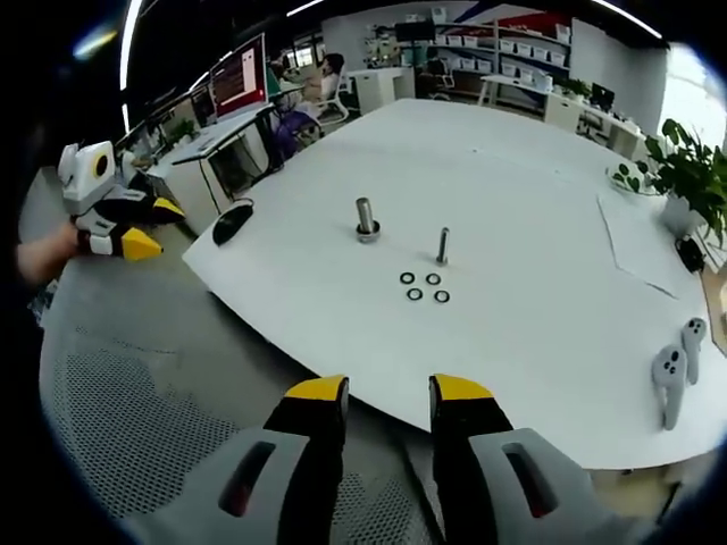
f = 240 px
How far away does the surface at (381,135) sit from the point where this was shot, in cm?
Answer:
63.5
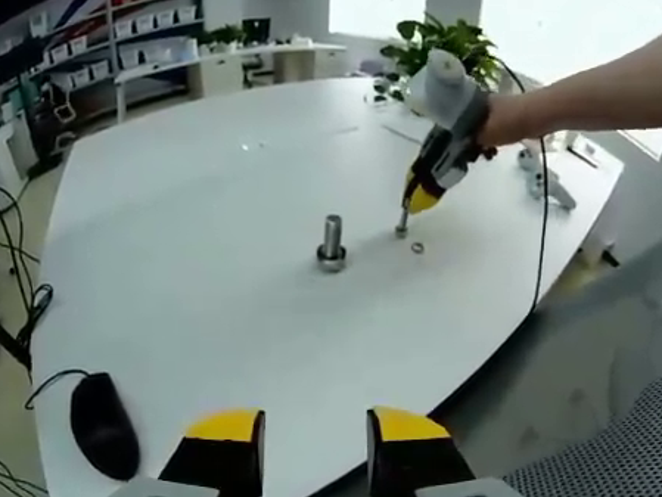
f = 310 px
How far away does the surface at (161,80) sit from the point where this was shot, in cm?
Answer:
393.8
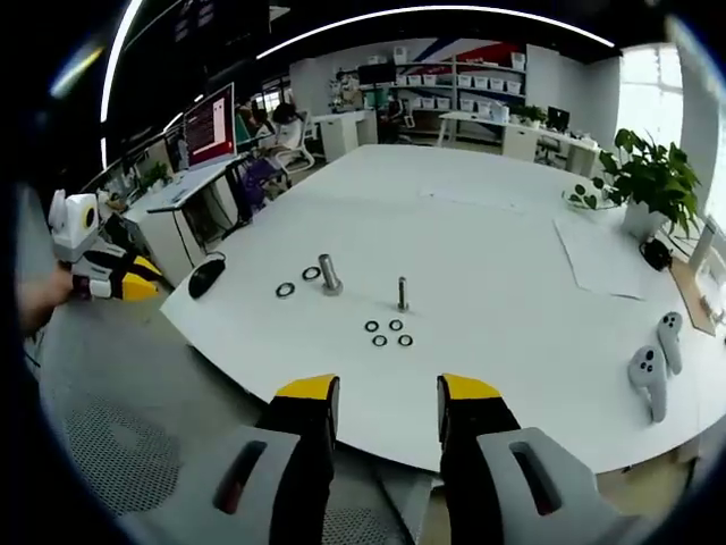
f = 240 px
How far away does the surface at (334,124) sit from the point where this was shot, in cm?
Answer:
314.0
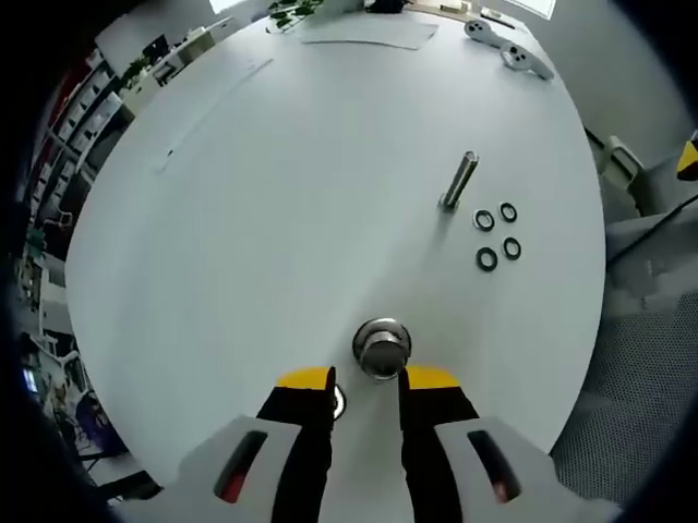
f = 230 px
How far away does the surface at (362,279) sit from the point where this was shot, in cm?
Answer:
16.1
